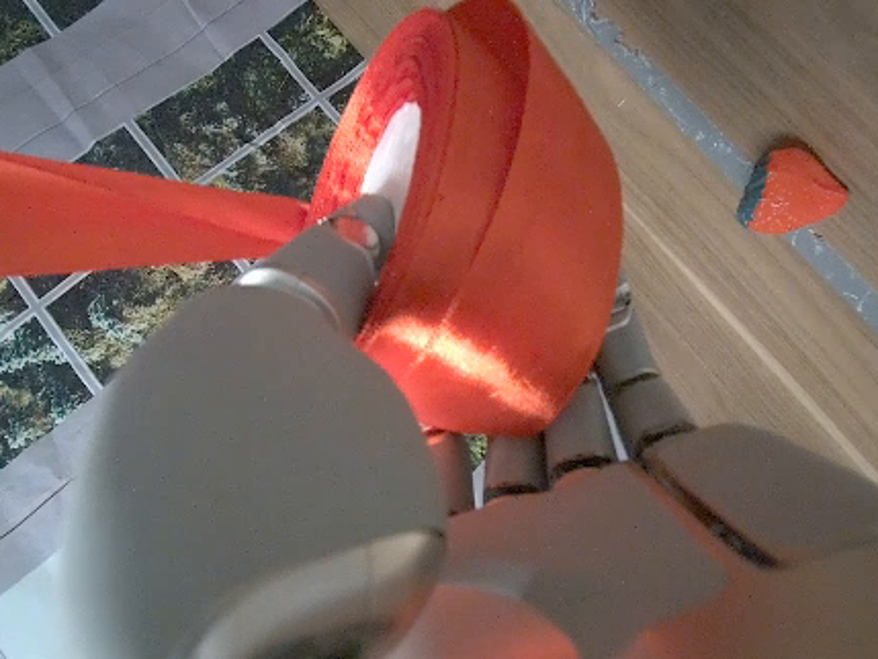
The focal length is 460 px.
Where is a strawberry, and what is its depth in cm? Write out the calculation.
Position in the image: (788, 189)
Opposite edges: (756, 164), (811, 225)
Span in pixels = √((811 − 756)² + (225 − 164)²) = 82 px
Real span ≈ 4.4 cm
Depth = focal length × real span ÷ span in pixels = 460 × 4.4 ÷ 82 = 24.7 cm
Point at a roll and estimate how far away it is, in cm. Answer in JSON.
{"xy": [488, 205], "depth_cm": 9.7}
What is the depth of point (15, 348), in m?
0.496
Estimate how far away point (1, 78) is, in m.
0.551
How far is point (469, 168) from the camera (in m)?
0.097
